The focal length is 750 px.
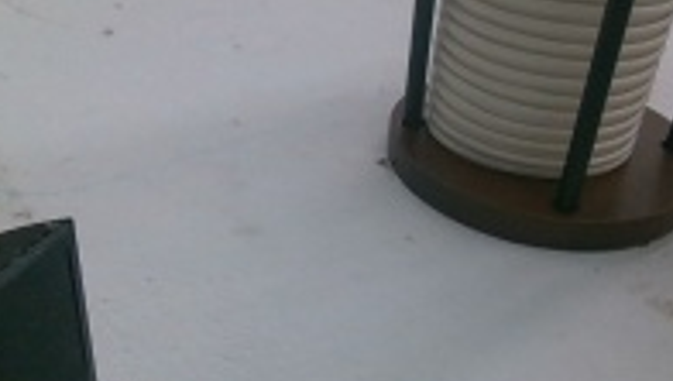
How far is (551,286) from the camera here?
20.6cm

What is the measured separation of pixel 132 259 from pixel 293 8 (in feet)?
0.696

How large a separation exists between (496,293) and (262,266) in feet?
0.212

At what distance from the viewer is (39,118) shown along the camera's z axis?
26.8 cm

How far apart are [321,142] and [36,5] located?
0.178 metres

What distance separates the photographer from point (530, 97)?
22.0 centimetres

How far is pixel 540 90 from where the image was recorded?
218 mm

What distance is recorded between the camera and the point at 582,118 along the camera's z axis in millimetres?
204

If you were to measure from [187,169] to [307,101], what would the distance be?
68 millimetres

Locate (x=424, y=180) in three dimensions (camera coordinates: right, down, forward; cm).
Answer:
(2.8, -0.3, 23.5)

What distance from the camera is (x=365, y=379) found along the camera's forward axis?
0.171 meters

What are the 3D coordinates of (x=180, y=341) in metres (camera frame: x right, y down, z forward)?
(-0.037, 0.036, 0.179)

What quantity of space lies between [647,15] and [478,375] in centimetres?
11.3

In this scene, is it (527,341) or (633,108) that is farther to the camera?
(633,108)

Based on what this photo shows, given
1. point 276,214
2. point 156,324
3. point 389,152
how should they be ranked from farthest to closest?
point 389,152
point 276,214
point 156,324

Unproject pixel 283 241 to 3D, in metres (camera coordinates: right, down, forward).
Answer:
(-0.015, 0.015, 0.216)

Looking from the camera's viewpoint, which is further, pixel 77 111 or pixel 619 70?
pixel 77 111

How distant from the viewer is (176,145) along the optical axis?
259mm

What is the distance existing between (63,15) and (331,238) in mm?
205

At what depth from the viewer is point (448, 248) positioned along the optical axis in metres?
0.217

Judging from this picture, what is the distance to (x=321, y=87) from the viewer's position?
12.07 inches

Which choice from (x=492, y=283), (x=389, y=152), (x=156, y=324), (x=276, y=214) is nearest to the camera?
(x=156, y=324)

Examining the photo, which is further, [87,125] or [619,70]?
[87,125]
